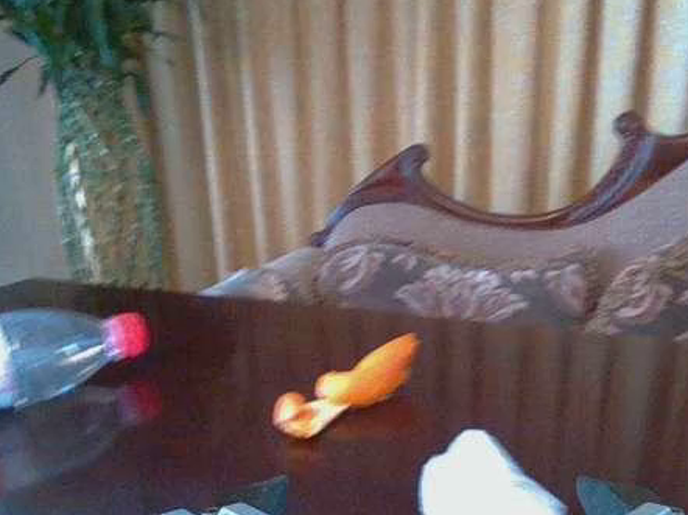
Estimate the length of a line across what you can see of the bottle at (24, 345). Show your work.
Physical size ≈ 6.3 cm
Opposite edges: (19, 311), (34, 403)
Apparent size = sqrt((34 - 19)^2 + (403 - 311)^2) = 93 px
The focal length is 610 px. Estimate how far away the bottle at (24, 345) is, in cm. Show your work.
Distance from the camera = focal length * physical size / apparent size = 610 * 6.3 / 93 = 41.3 cm
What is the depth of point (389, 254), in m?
1.559
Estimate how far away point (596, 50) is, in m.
1.921
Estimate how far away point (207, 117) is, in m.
2.438
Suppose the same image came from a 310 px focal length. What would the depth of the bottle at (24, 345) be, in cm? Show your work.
Distance from the camera = focal length * physical size / apparent size = 310 * 6.3 / 93 = 21.0 cm
